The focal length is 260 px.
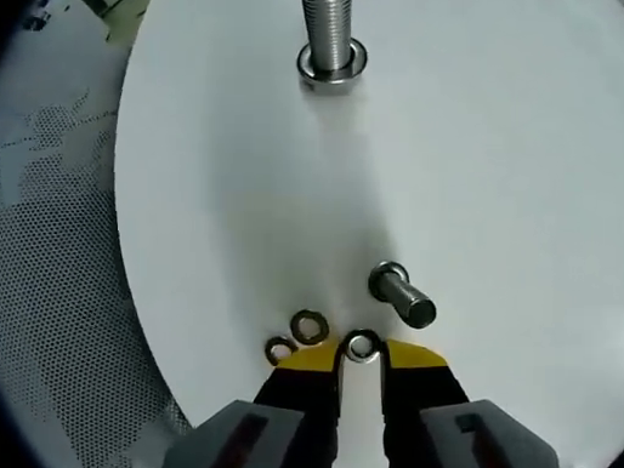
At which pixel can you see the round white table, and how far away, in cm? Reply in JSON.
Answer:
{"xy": [526, 182], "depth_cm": 11.3}

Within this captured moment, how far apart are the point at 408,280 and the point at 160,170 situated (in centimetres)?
16.2

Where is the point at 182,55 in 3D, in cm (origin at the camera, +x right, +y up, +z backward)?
(-10.7, 13.6, -14.5)

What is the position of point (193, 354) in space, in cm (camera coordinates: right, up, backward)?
(-7.7, -7.5, -13.7)

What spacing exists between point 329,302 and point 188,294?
83mm

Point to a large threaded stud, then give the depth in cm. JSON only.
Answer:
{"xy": [330, 30], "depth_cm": 8.5}

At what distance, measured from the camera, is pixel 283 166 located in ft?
0.43

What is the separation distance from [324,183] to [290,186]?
0.058 ft

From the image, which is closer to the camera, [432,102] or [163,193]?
[432,102]

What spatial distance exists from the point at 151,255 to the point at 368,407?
16.2 cm

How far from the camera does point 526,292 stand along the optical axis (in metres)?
0.11

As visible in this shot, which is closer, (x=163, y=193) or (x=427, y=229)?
(x=427, y=229)

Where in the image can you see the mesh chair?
(40,304)

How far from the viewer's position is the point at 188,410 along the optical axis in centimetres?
13.8

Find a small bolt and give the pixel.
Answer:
(403, 296)

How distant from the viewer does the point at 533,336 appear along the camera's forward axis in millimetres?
110

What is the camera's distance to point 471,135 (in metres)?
0.12

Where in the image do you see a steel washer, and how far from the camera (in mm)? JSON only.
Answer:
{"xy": [362, 344], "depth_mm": 123}

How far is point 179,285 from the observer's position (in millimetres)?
139

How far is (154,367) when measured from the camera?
0.477 ft

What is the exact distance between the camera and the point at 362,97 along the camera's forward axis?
12.7 centimetres
